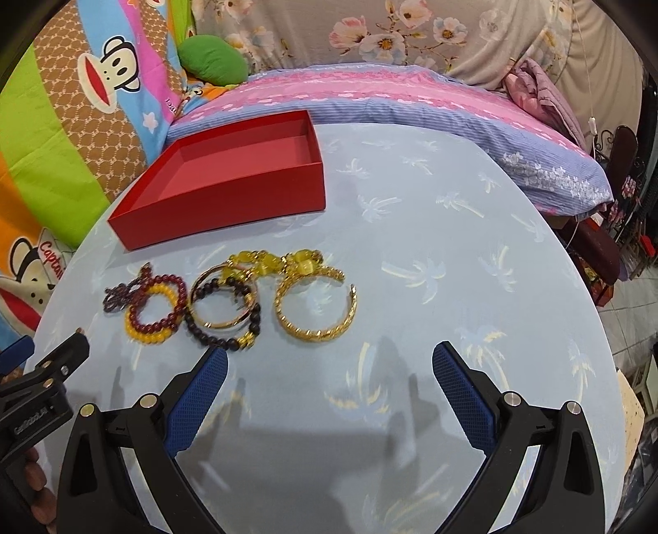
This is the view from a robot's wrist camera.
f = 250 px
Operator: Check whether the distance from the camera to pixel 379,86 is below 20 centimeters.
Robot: No
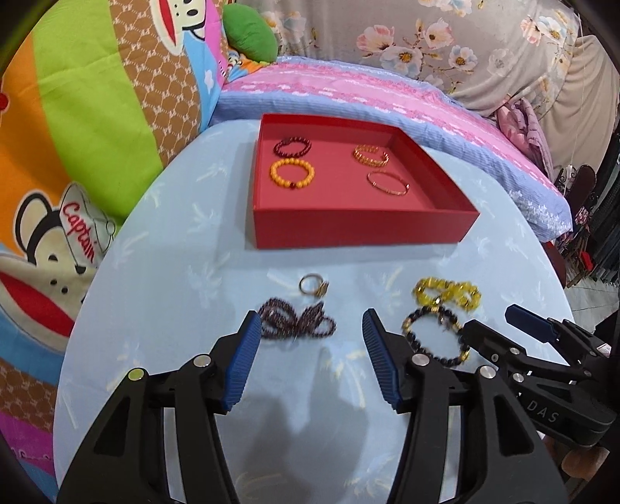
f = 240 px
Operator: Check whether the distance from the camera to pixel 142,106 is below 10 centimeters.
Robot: No
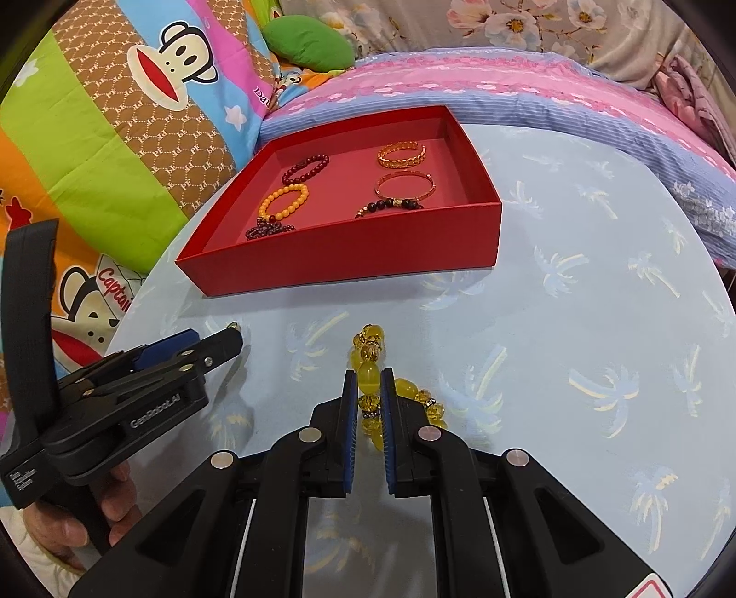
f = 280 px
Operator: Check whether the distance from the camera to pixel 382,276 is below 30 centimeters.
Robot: Yes
